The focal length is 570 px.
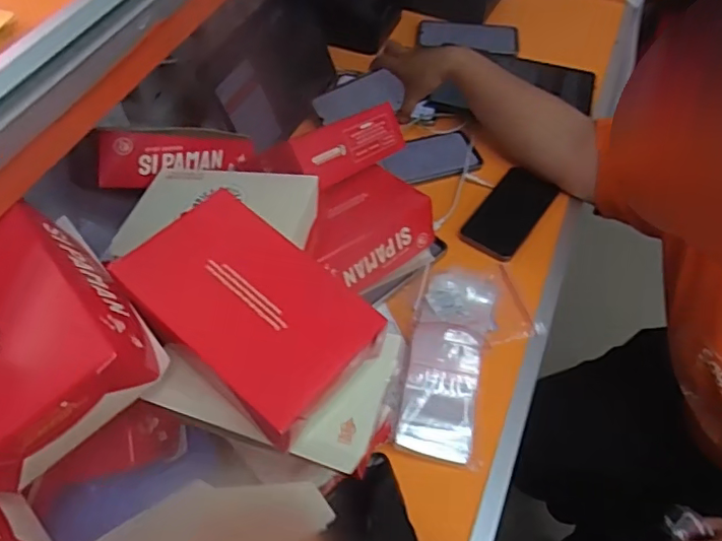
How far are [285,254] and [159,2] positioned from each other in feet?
0.764

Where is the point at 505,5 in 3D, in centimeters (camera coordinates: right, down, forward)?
(25.4, -46.6, 99.7)

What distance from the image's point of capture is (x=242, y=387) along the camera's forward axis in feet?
1.250

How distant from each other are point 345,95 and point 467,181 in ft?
0.737

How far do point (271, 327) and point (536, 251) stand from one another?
1.380 feet

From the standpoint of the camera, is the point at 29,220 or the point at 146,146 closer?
the point at 29,220

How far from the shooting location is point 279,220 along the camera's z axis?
527mm

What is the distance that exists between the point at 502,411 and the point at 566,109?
390 mm

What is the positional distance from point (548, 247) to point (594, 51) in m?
0.409

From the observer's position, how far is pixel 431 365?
57.6cm

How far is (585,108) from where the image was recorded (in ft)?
2.744

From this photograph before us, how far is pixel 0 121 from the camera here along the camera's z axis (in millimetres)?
370

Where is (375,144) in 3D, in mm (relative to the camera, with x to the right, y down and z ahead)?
(17, -147, 665)

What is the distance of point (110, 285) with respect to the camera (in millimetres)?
406

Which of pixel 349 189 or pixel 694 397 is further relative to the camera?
pixel 694 397

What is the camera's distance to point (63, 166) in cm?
67.3

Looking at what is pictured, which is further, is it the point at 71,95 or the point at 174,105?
the point at 174,105

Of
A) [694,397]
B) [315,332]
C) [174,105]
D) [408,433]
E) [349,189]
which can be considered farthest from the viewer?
[174,105]

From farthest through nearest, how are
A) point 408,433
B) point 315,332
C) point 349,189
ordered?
point 349,189 > point 408,433 > point 315,332

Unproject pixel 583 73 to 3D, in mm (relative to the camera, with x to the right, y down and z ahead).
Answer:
(342, -303, 872)

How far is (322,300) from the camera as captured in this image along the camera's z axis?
409mm

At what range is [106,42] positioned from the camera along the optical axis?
42.3 cm

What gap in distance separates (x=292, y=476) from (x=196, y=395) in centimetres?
11.0
